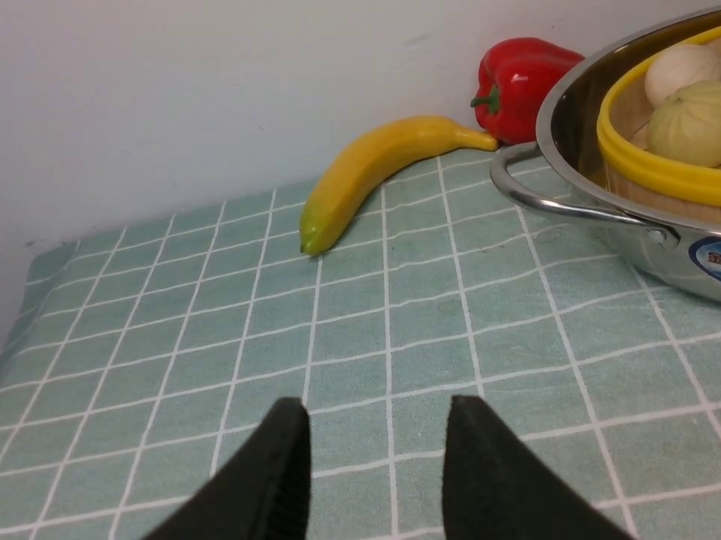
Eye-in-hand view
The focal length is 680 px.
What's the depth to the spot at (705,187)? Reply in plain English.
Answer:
From the viewpoint of this photo, the spot at (705,187) is 30.4 centimeters away.
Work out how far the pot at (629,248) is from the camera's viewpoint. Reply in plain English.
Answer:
The z-distance from the camera to the pot at (629,248) is 34.8 centimeters.
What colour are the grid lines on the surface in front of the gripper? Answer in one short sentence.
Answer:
The grid lines are white.
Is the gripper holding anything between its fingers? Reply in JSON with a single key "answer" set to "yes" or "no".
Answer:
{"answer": "no"}
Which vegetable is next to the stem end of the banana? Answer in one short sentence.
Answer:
A bell pepper is next to the stem end of the banana.
